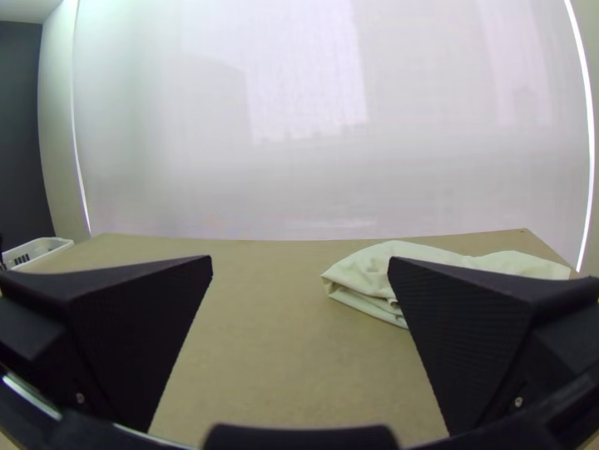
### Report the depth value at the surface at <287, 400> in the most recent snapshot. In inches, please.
8.7 inches.

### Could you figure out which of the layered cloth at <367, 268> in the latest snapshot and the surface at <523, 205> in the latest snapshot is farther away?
The surface at <523, 205> in the latest snapshot.

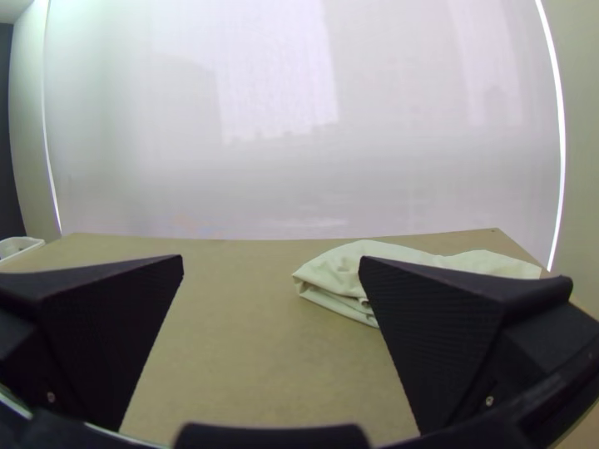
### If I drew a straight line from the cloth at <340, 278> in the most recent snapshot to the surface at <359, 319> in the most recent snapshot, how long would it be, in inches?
2.1 inches.

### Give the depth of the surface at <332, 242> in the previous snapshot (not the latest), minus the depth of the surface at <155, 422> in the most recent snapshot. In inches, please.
15.6 inches.

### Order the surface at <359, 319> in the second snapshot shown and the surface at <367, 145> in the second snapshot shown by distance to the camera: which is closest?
The surface at <359, 319> in the second snapshot shown.

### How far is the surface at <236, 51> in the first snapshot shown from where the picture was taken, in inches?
25.2 inches.

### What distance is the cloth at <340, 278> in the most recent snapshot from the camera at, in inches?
13.2 inches.

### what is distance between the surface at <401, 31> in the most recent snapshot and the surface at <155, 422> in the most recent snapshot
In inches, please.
31.1 inches.

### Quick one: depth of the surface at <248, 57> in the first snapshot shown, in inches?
25.1 inches.

